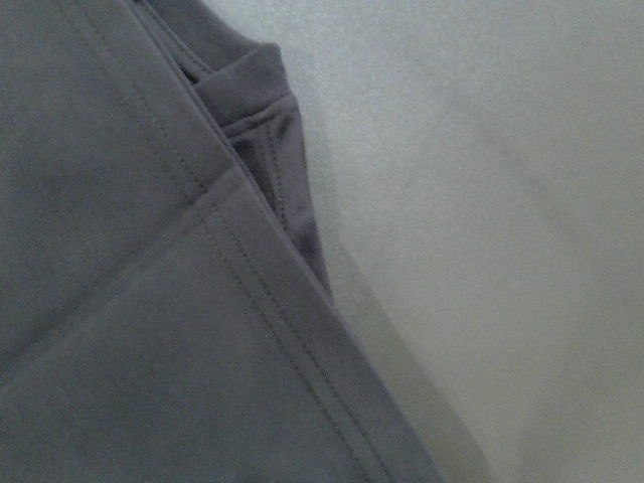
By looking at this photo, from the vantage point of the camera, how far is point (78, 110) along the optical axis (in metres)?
0.157

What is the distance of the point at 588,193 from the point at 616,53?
1.87 inches

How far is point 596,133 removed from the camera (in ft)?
0.492

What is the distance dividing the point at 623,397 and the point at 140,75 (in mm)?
186

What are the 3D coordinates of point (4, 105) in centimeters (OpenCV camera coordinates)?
(-11.0, -4.6, 16.0)

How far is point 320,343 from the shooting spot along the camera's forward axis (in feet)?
0.480

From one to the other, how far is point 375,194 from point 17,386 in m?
0.133

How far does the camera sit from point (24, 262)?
0.155 m

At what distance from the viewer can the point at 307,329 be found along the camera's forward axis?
0.147 meters

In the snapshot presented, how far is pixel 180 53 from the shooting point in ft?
0.513

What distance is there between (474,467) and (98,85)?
175 mm

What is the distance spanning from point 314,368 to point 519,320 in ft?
0.218

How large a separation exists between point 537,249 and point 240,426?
109 mm

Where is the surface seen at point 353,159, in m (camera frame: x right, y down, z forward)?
(0.010, -0.027, 0.154)

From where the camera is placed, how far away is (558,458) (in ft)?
0.470

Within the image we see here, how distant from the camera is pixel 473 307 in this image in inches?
5.83

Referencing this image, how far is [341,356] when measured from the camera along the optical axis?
0.146 meters

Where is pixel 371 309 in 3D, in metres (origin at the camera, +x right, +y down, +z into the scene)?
(0.016, 0.022, 0.150)
